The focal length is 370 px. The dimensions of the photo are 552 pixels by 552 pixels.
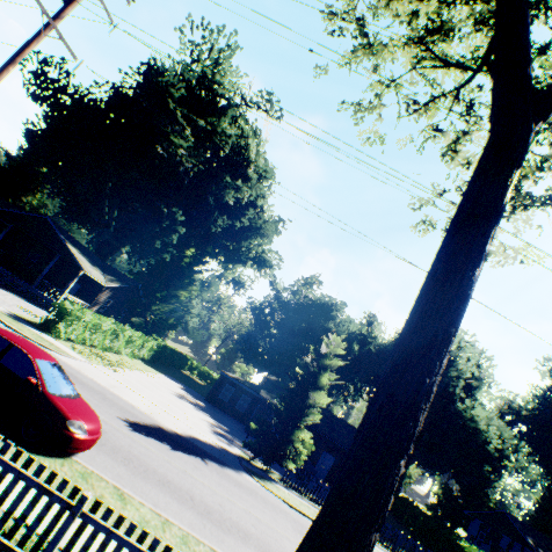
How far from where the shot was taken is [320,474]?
3122 cm

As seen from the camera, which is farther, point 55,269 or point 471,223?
point 55,269

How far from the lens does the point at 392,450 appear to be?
332 centimetres

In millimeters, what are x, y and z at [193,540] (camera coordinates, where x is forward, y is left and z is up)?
(8040, 1892, -6061)

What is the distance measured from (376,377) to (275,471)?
2239cm

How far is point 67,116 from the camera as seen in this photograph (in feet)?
122

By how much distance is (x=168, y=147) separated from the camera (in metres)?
36.5

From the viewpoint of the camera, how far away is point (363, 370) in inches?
1800

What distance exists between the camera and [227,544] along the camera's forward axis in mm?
9131

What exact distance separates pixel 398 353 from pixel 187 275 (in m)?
45.4

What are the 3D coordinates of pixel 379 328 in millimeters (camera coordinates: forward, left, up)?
(47356, -13546, -6980)

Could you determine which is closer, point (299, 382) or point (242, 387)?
point (299, 382)

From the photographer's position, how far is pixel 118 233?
47371 millimetres

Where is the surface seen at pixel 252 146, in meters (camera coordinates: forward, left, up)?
(46.44, 2.78, 15.36)

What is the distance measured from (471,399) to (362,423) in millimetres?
47022

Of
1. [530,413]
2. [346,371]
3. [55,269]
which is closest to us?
[55,269]

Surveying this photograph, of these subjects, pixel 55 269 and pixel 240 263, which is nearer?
pixel 55 269

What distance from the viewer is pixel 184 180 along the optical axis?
4198 cm

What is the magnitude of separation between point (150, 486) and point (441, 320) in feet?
31.5

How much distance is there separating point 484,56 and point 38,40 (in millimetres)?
10964

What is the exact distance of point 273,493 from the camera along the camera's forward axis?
1666 cm

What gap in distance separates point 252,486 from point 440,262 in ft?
50.3

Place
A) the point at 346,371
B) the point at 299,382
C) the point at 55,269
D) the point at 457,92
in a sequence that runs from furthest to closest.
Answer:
the point at 346,371 > the point at 55,269 > the point at 299,382 > the point at 457,92
